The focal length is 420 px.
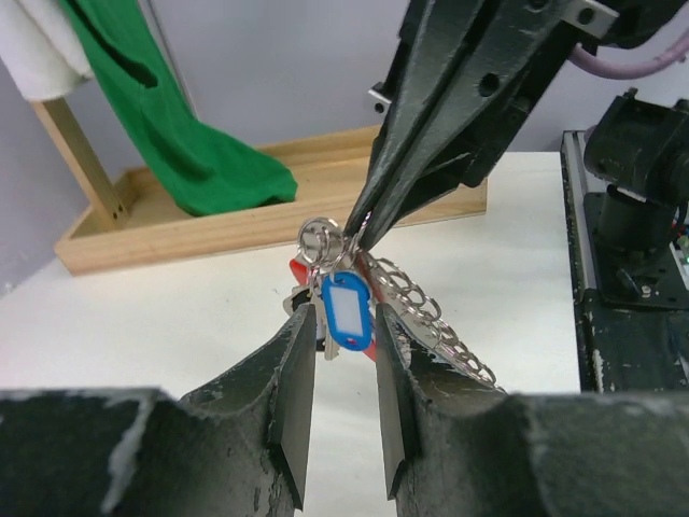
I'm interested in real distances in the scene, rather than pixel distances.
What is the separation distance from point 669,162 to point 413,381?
0.369 metres

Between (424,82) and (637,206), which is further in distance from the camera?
(637,206)

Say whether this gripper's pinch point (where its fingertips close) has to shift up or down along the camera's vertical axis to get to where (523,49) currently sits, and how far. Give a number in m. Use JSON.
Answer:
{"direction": "up", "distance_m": 0.097}

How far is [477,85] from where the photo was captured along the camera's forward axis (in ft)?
0.537

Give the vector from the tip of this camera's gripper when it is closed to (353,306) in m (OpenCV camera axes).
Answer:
(0.003, 0.001, 0.024)

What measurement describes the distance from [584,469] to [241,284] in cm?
49.1

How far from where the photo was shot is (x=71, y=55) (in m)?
0.432

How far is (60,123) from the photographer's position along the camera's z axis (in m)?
0.542

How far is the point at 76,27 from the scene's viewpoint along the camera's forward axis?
409 mm

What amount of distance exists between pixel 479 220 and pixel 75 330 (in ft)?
1.635

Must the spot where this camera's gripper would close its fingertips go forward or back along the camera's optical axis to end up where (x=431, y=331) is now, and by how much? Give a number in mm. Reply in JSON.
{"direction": "forward", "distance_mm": 32}

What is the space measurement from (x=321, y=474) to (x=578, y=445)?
0.312m

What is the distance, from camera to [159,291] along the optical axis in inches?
20.24

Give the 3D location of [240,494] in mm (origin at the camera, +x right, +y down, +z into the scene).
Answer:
(-15, 32, 56)

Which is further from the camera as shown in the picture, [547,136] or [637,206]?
[547,136]

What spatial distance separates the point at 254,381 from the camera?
8.1 cm

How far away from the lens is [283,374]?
86 mm

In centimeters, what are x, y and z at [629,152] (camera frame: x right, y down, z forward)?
(23.6, -8.9, 35.2)

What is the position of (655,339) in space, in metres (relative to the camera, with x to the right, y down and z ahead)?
(0.253, 0.068, 0.345)

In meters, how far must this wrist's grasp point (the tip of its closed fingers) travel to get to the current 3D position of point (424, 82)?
0.096

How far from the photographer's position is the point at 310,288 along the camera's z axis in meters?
0.181

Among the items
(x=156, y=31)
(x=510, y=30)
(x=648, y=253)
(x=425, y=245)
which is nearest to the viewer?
(x=510, y=30)

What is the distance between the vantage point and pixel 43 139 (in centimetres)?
62.2

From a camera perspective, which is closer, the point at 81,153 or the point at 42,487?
the point at 42,487

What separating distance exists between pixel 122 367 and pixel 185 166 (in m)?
0.280

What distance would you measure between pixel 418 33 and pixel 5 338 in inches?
22.36

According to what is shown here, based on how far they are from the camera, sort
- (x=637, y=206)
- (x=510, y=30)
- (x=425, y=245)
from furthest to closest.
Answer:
(x=425, y=245) → (x=637, y=206) → (x=510, y=30)
